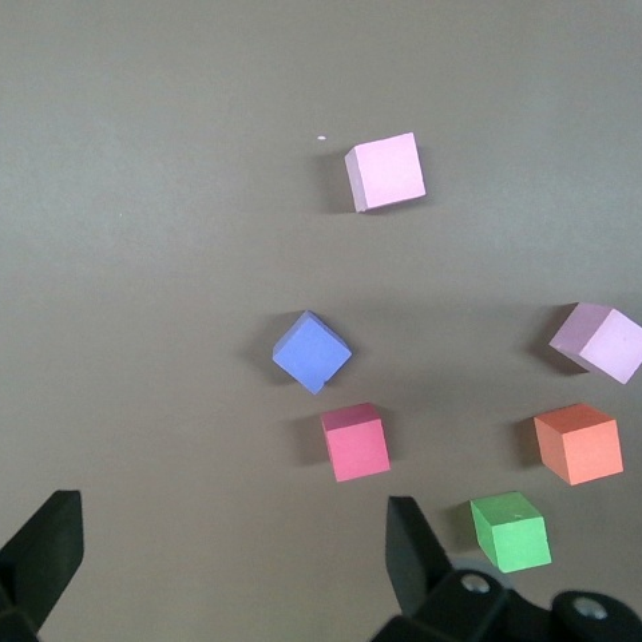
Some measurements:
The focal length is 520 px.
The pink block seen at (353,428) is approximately 6.0 cm in width.
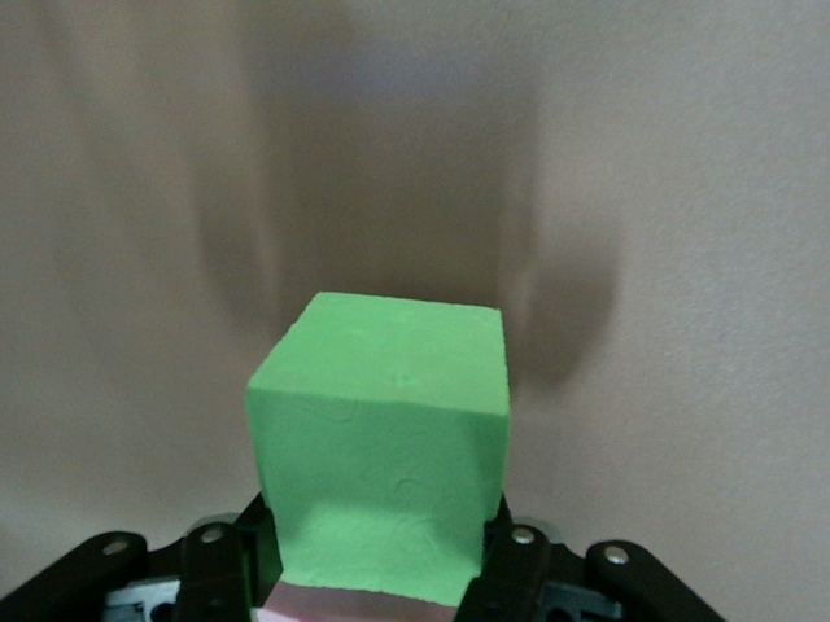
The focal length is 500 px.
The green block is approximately 6.0 cm in width.
